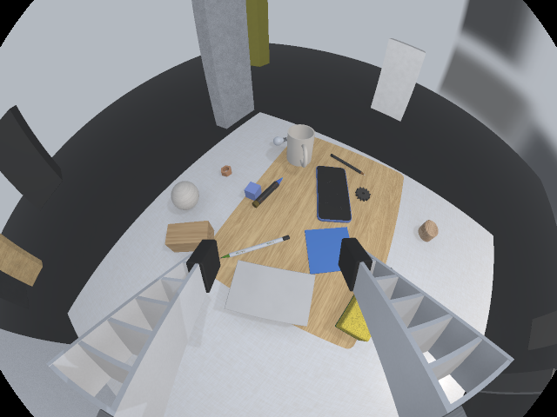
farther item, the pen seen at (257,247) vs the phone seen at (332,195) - The phone
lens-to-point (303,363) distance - 27 cm
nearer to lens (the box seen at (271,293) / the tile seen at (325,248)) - The box
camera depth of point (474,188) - 138 cm
